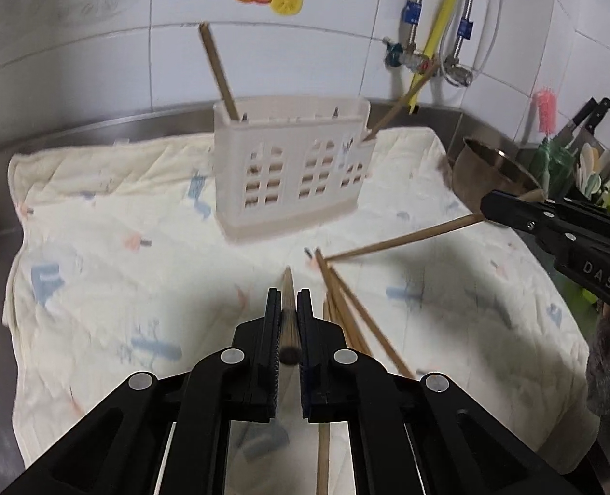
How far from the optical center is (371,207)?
16.61 inches

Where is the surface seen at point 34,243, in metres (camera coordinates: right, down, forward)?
(-0.322, 0.004, 0.245)

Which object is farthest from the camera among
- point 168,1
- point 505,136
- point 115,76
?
point 505,136

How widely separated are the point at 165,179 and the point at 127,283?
0.149 meters

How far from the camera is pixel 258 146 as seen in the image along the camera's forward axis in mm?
256

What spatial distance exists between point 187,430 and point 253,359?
0.032 metres

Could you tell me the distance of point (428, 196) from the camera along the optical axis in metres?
0.473

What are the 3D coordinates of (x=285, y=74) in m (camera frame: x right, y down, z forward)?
(-0.026, -0.245, 0.372)

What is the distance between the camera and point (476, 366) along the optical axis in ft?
0.840

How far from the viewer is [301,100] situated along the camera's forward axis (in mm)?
314

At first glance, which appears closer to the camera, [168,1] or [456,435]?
[456,435]

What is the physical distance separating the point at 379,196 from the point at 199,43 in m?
0.338

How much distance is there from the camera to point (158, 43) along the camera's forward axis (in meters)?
0.260

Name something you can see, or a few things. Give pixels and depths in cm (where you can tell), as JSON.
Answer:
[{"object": "wooden chopstick", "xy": [287, 322]}, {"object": "quilted cream mat", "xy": [103, 258], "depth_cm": 27.0}, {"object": "beige plastic utensil holder", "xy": [291, 171], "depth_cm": 29.6}]

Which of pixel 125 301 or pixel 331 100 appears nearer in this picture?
pixel 125 301

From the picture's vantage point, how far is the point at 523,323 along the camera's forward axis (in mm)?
300

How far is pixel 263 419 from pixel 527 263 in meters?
0.495

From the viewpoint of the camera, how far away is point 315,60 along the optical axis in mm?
375
